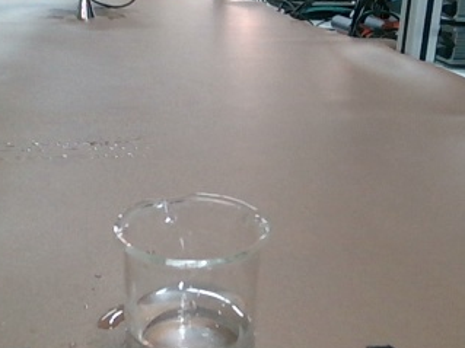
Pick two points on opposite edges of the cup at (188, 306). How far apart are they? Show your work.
Physical span ~ 4.6 cm
Opposite edges: (125, 312), (254, 301)
Span in pixels = sqrt((254 - 125)**2 + (312 - 301)**2) = 129 px
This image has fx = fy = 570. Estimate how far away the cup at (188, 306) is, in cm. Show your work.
Distance = focal length * physical span / span in pixels = 570 * 4.6 / 129 = 20.3 cm
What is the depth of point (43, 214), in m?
0.32
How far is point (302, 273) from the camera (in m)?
0.27
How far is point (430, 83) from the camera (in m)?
0.65
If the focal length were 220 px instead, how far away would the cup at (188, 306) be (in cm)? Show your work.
Distance = focal length * physical span / span in pixels = 220 * 4.6 / 129 = 7.8 cm
